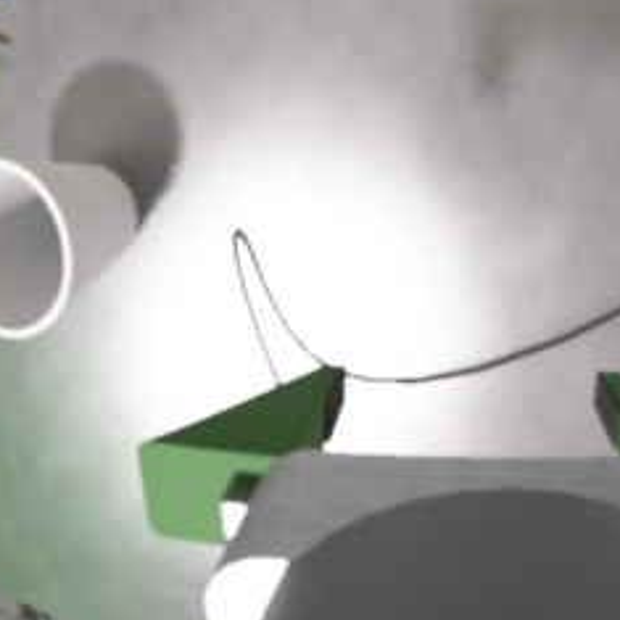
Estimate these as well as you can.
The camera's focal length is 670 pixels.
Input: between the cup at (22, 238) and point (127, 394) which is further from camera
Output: Point (127, 394).
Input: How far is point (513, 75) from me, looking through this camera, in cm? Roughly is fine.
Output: 30 cm.
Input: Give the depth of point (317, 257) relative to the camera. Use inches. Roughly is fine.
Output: 14 in.
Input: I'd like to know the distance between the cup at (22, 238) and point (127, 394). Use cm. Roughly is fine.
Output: 11 cm.
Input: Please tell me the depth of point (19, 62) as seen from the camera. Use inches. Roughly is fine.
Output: 14 in.
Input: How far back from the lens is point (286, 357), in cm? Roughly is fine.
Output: 36 cm.
